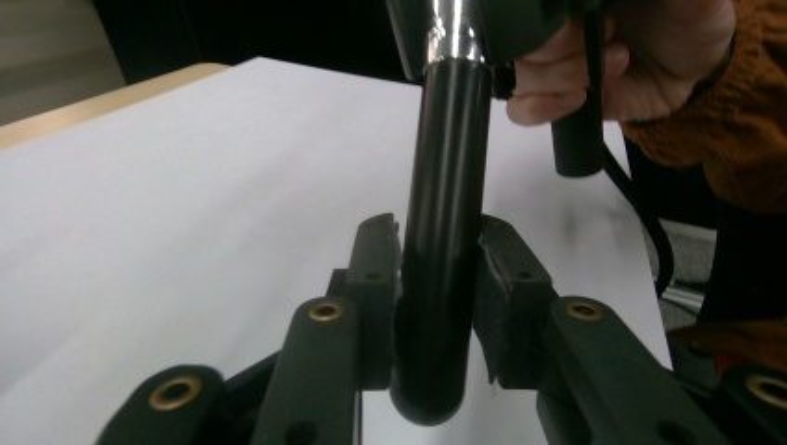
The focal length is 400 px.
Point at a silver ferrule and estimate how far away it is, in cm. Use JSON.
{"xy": [455, 38], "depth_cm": 8.6}
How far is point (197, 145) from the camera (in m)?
0.36
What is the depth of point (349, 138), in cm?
39.5
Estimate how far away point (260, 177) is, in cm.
32.6
